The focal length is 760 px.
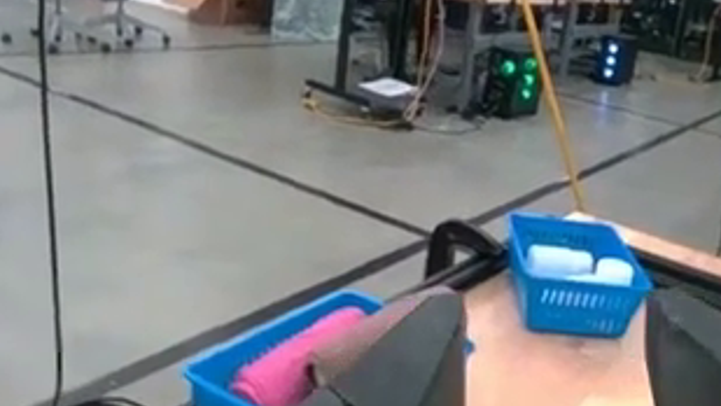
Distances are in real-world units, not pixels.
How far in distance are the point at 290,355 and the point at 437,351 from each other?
402mm

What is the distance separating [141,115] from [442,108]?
71.76 inches

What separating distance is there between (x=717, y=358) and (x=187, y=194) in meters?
3.233

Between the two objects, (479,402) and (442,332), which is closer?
(442,332)

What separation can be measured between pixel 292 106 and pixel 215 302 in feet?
7.885

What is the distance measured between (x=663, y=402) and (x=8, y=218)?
3.059m

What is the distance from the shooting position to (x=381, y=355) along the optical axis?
0.272 feet

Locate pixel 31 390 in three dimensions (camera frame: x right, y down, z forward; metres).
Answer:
(-0.766, 0.444, 1.950)

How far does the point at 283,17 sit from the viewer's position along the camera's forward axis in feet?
19.210

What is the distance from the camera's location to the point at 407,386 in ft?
0.246

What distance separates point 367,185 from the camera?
3.513 m

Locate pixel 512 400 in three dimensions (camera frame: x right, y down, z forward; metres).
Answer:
(0.112, 0.144, 0.547)

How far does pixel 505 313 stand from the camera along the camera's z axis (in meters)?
0.669

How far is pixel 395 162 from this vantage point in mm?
3900

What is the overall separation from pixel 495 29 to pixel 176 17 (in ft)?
8.623

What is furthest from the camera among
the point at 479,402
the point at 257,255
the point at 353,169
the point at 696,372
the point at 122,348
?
the point at 353,169

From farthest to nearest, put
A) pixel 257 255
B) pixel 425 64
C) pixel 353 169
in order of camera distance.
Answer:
pixel 425 64
pixel 353 169
pixel 257 255

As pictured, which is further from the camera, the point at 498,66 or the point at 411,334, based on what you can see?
the point at 498,66

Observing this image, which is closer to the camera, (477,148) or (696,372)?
(696,372)

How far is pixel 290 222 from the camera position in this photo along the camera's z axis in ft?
10.029

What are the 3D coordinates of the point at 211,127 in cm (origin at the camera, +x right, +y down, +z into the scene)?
(-75.0, -39.7, 409.2)

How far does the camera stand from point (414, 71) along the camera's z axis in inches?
195.50

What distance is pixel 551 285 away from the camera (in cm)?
62.2
